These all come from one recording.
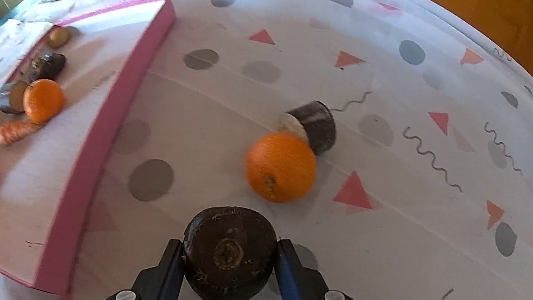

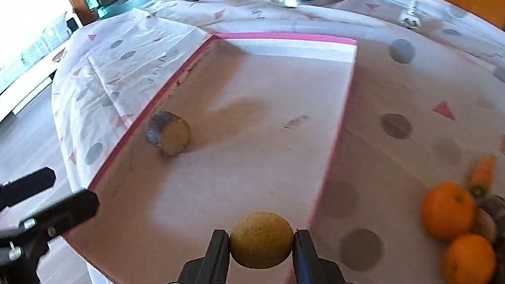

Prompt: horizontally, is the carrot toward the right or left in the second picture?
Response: right

